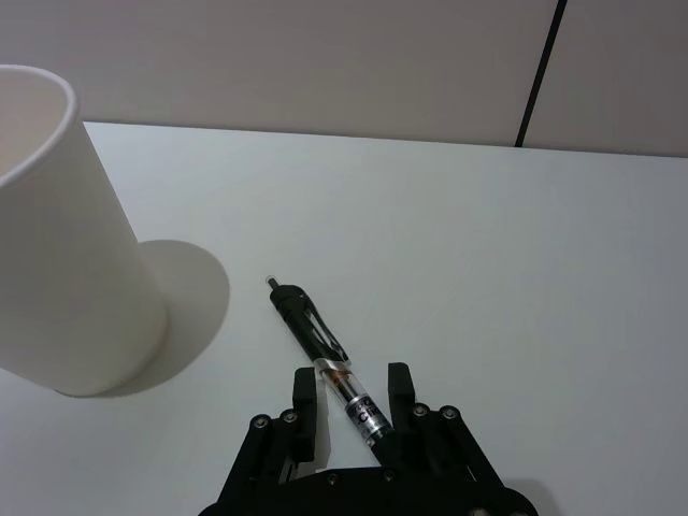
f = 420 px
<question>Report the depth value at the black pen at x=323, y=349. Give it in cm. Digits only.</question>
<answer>18.9</answer>
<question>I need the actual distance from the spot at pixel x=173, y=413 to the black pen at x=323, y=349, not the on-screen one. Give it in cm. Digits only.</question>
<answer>7.2</answer>
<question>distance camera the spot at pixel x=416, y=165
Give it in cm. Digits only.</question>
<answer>27.4</answer>
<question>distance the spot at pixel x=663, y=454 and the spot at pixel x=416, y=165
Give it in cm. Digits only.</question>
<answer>19.3</answer>
